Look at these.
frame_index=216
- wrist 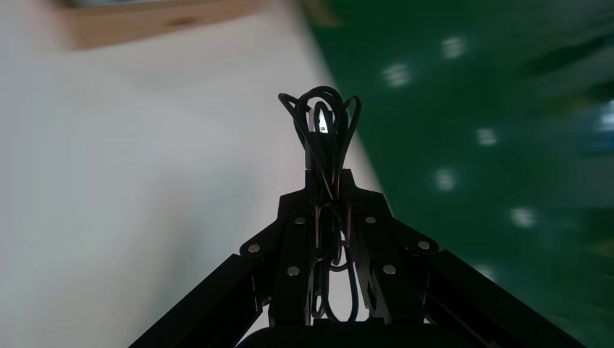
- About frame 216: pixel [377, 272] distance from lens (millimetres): 87
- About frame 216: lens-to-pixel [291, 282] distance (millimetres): 83
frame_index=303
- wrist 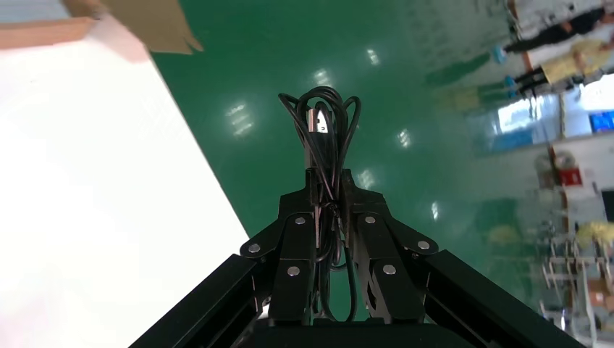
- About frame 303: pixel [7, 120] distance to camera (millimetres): 292
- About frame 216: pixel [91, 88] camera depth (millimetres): 253
